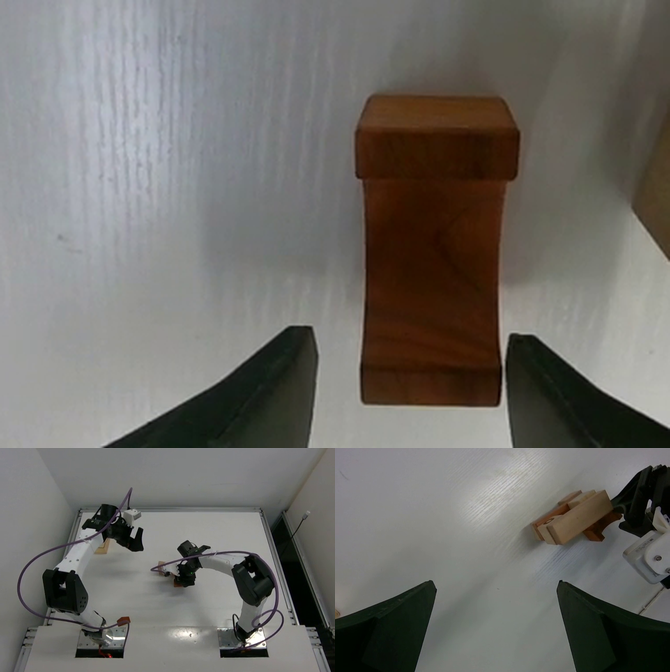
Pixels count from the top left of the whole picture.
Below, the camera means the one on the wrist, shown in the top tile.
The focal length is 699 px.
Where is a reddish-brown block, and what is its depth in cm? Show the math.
Pixel: (432, 250)
Edge pixels: (430, 404), (438, 96)
Span in the image = √((438 - 430)² + (404 - 96)²) = 308 px
True span ≈ 6.4 cm
Depth = focal length × true span / span in the image = 699 × 6.4 / 308 = 14.5 cm
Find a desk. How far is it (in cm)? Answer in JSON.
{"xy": [105, 81], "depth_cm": 14.9}
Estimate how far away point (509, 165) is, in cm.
12.5
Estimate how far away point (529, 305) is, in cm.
16.9
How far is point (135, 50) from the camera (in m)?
0.147
